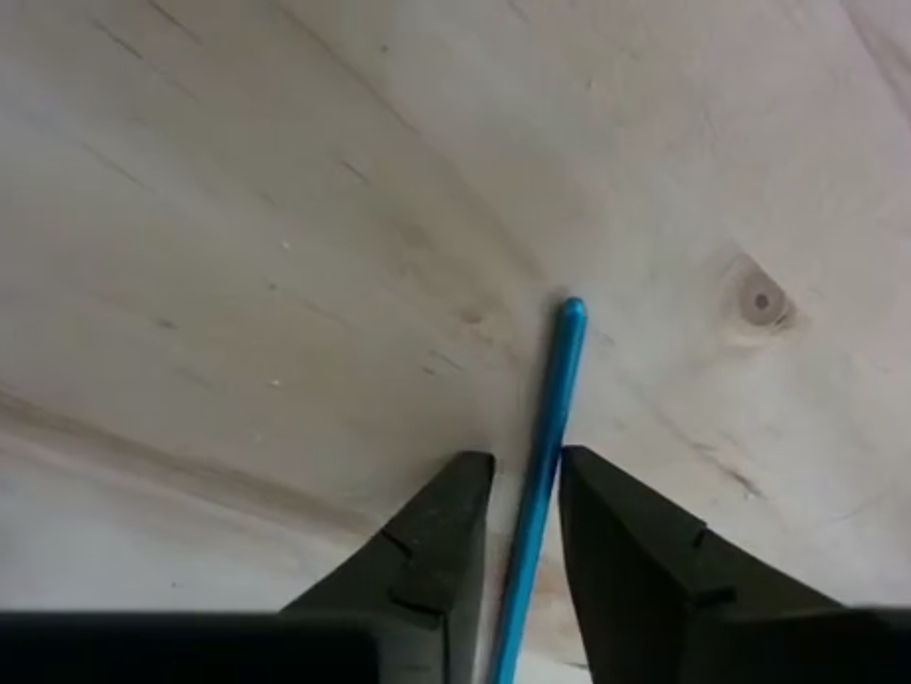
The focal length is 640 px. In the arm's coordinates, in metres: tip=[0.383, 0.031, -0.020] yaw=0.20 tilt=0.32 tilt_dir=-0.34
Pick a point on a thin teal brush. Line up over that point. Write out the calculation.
Thin teal brush: pixel (550, 404)
Going straight down, the gripper lands at: (516, 465)
Gap right in the picture ≈ 0.006 m
Gap up in the picture ≈ 0.012 m
Picture right, in the arm's axes = (cos(yaw), sin(yaw)) = (cos(0.20), sin(0.20)) = (0.980, 0.199)
Picture up, in the arm's axes = (-sin(yaw), cos(yaw)) = (-0.199, 0.980)
Move = gap right × picture right + gap up × picture up = 0.006 × (0.980, 0.199) + 0.012 × (-0.199, 0.980) = (0.003, 0.013) m
Goal = tip + move = (0.383, 0.031) + (0.003, 0.013) = (0.386, 0.044) m
Length of the move = √(0.003² + 0.013²) = 0.013 m
Lined up to begin with (within 0.02 m)? 0.013 < 0.02, so yes
